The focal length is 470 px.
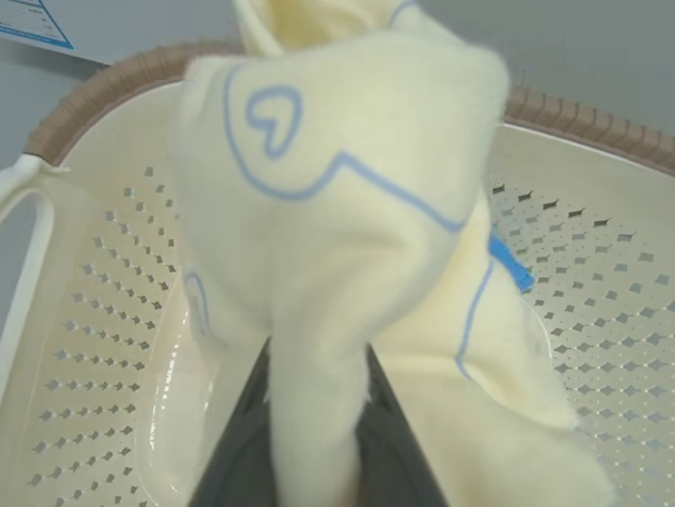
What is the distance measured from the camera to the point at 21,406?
0.179m

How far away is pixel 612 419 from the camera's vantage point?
0.208 meters

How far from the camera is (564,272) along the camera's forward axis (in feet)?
0.759

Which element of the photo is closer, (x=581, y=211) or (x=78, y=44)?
(x=581, y=211)

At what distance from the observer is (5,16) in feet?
0.879

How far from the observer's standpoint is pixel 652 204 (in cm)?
18.5

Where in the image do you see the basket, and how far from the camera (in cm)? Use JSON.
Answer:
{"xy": [665, 230], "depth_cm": 18.7}

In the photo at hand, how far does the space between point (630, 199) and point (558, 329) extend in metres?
0.080

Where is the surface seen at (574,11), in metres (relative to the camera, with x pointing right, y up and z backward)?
(0.080, 0.082, -0.166)

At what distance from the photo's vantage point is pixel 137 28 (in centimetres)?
24.4

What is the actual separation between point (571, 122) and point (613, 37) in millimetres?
32

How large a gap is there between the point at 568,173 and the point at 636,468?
12.4 cm

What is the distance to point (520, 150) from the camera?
0.624ft

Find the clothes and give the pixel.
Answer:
(329, 182)

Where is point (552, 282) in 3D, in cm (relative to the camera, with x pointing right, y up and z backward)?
(10.7, -1.5, -24.0)

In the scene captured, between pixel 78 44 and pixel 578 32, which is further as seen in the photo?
pixel 78 44

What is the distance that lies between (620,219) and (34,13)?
31.1cm

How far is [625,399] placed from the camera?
0.675 ft
